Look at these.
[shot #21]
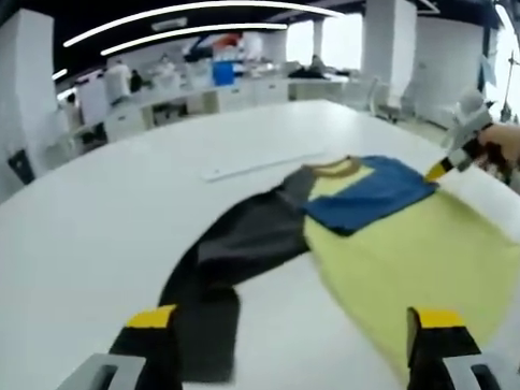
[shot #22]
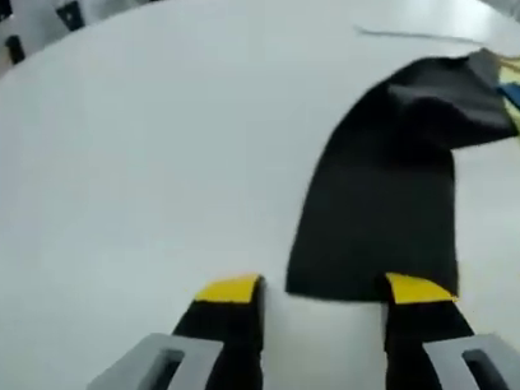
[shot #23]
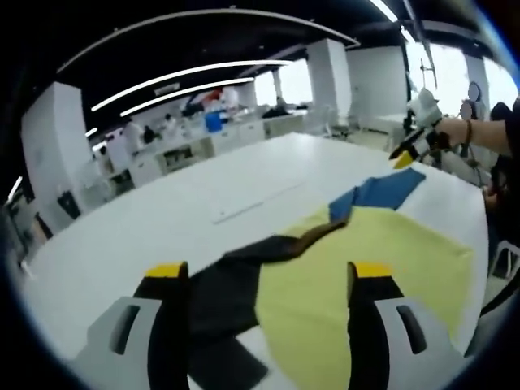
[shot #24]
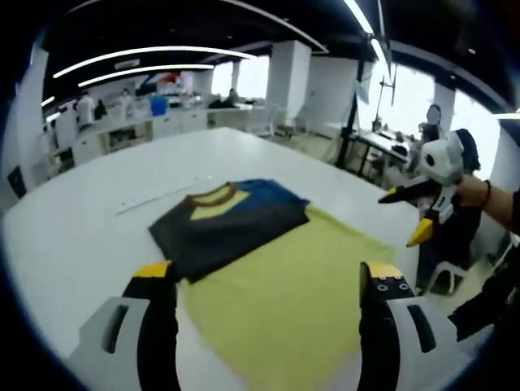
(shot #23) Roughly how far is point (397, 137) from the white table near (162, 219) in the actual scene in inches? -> Roughly 85.3 inches in a straight line.
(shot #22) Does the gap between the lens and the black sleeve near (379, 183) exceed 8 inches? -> No.
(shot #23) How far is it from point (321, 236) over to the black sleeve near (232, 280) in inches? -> That's roughly 6.9 inches.
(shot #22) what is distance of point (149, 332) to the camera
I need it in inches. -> Looks like 4.7 inches.
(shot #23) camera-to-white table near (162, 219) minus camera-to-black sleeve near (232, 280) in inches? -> The white table near (162, 219) is 7.9 inches farther back.
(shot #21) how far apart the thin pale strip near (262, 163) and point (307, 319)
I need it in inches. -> Roughly 14.0 inches.
